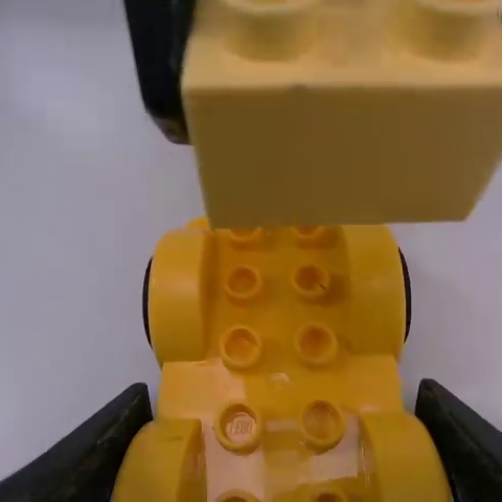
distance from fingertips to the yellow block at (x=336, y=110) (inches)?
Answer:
2.9
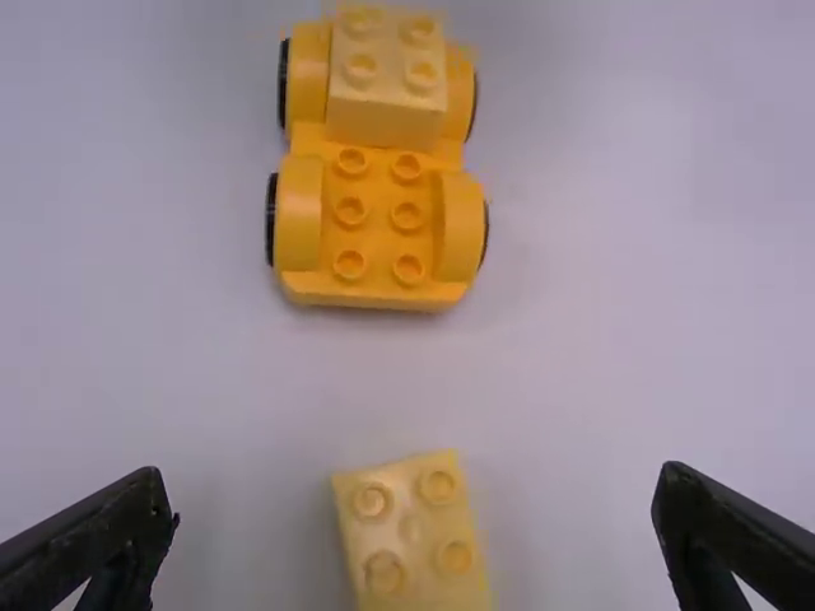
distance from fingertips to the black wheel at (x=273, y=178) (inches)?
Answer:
3.4
